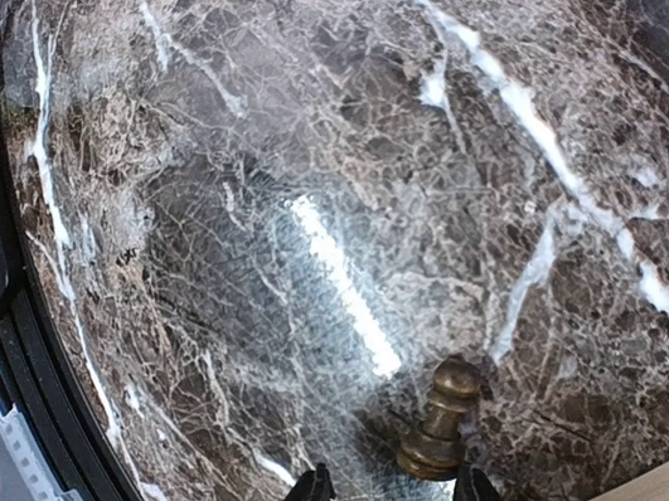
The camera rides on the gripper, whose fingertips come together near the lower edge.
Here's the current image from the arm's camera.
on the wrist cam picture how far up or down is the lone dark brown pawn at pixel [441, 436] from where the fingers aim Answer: 9 mm up.
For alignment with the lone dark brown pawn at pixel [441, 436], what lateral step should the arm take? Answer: 12 mm right.
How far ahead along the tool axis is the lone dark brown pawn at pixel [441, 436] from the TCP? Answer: ~9 mm.
